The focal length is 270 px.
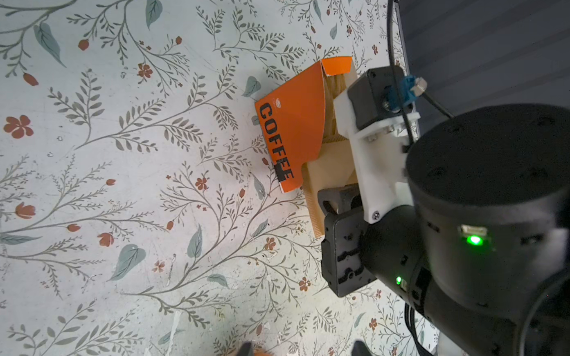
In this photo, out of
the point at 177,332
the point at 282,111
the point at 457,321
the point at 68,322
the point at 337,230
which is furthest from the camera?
the point at 282,111

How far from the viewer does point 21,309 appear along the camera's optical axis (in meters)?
0.211

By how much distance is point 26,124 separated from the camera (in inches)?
9.08

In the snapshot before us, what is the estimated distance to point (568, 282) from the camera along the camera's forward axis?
9.1 centimetres

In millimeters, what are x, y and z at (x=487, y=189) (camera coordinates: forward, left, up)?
(86, -66, -3)

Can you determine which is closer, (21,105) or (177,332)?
(21,105)

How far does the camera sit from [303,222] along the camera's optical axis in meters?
0.374

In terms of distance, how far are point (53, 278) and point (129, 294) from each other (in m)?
0.056

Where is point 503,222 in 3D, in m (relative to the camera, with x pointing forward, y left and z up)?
(0.080, -0.068, -0.013)

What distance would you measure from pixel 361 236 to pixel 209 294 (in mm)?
182

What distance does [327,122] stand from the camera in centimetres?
28.9

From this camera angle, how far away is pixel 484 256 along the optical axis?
0.091 meters

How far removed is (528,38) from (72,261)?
719mm

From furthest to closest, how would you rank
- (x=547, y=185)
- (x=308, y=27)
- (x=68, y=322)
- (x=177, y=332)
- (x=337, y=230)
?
(x=308, y=27)
(x=177, y=332)
(x=68, y=322)
(x=337, y=230)
(x=547, y=185)

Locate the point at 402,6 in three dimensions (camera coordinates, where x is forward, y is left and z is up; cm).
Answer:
(65.8, -27.7, 37.2)

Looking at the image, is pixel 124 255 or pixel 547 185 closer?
pixel 547 185

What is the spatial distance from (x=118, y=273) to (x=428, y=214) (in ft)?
0.849

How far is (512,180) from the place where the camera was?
84 millimetres

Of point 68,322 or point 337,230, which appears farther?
point 68,322

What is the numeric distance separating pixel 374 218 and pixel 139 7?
0.292 meters

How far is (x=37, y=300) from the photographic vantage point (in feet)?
0.711

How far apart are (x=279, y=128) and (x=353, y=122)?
146 millimetres

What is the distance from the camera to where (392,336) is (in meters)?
0.453
